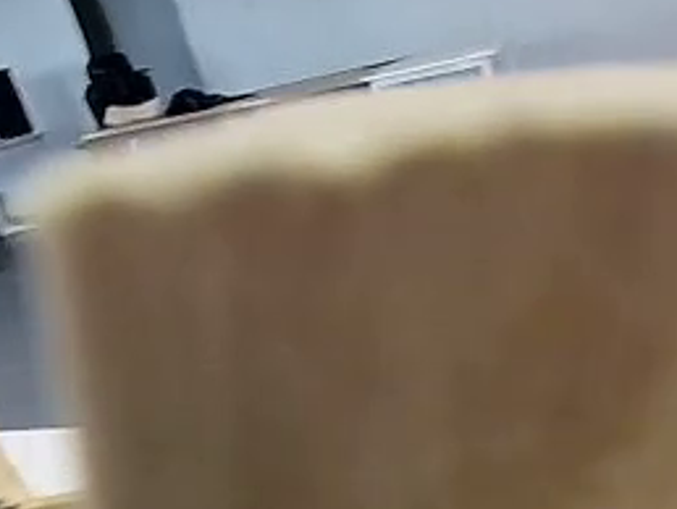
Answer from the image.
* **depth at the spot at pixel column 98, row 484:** 5.1 cm
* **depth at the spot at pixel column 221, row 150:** 4.5 cm
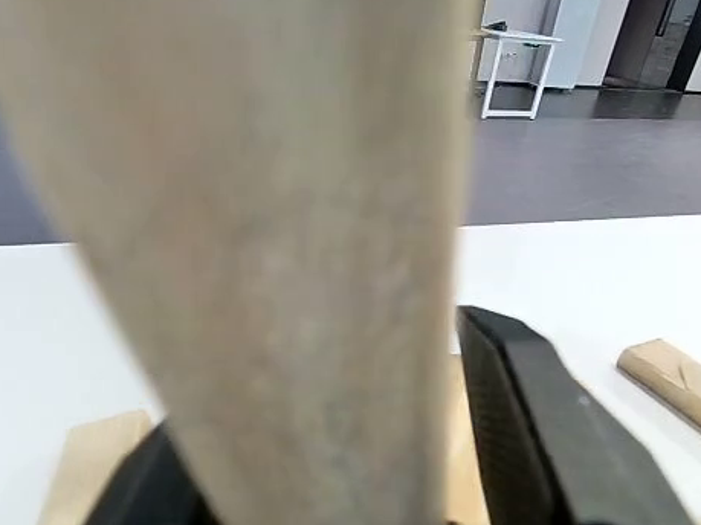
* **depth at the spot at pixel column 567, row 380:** 6.5 cm
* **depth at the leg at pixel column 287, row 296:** 4.7 cm
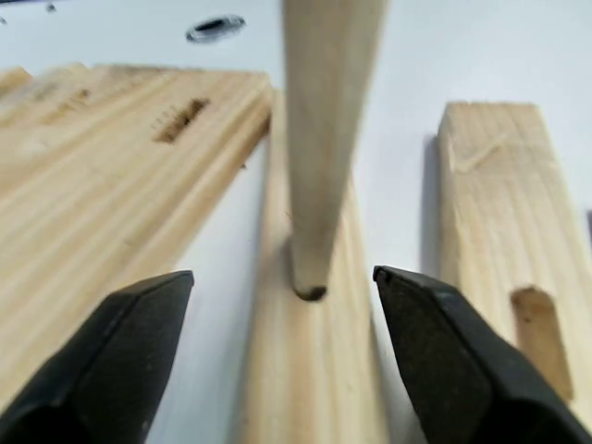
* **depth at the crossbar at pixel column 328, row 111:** 4.6 cm
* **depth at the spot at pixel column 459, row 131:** 13.8 cm
